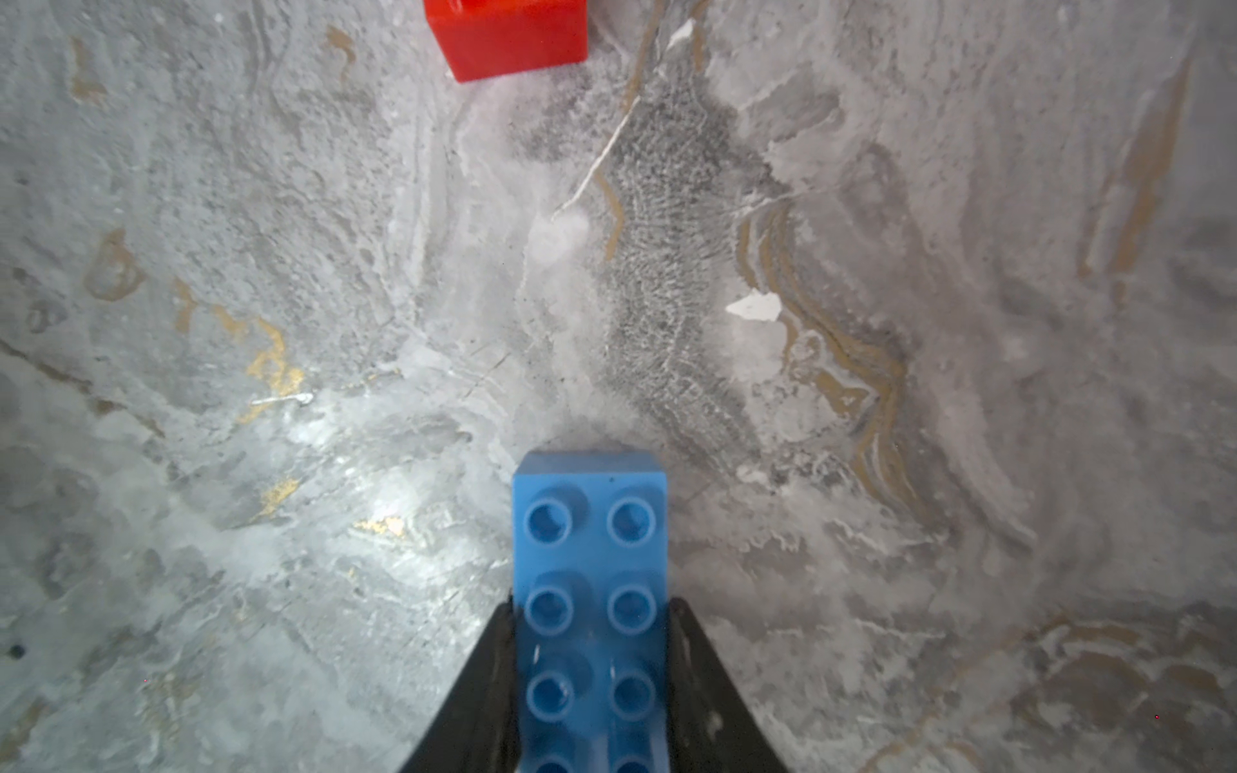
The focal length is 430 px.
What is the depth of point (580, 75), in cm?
10.4
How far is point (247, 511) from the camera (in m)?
0.109
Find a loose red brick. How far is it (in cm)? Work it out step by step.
Location: (508, 35)
Endpoints: (437, 41), (587, 41)
Apparent size = 587 - 437 = 150 px
Actual size: about 3.2 cm
Depth = focal length * actual size / apparent size = 430 * 3.2 / 150 = 9.2 cm
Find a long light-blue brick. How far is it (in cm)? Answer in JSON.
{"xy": [589, 536], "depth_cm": 8.6}
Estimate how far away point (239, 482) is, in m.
0.109
